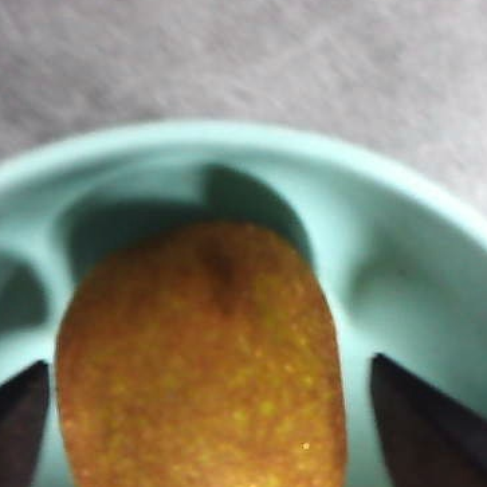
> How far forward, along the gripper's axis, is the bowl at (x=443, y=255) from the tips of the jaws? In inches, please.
approx. 0.4in
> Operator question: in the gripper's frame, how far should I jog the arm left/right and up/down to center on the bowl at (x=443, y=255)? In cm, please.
4.6cm to the right, 2.1cm up
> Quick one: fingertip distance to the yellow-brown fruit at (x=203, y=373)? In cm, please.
approx. 2.9cm
